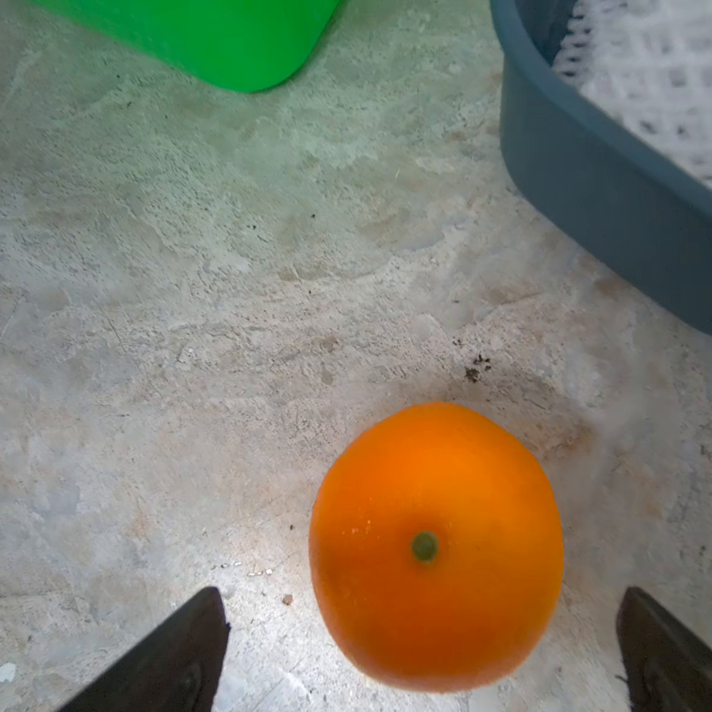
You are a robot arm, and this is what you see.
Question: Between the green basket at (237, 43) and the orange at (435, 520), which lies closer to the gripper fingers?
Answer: the orange

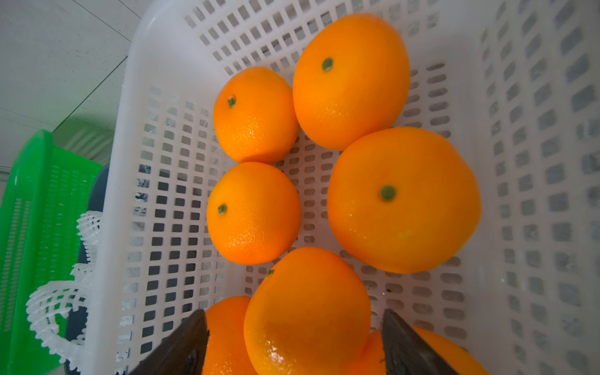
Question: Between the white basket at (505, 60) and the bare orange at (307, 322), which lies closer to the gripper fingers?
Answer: the bare orange

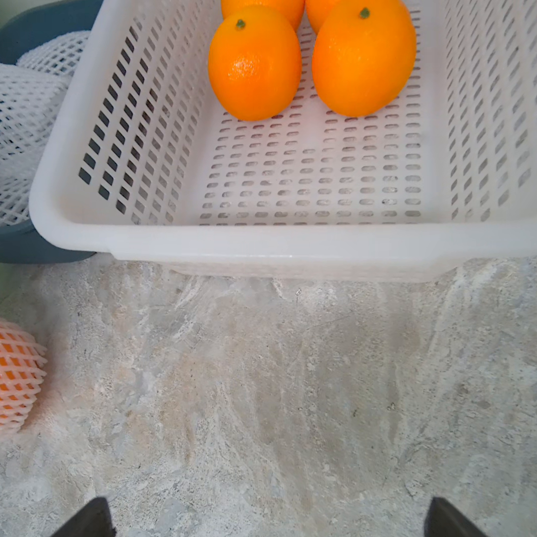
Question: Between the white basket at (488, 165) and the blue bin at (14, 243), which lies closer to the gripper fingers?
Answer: the white basket

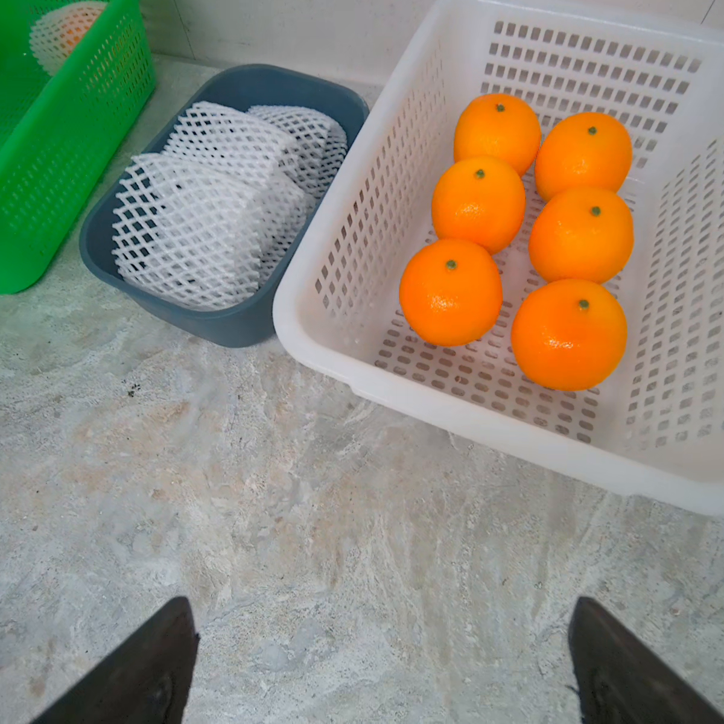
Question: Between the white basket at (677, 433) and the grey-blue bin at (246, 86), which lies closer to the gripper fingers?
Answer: the white basket

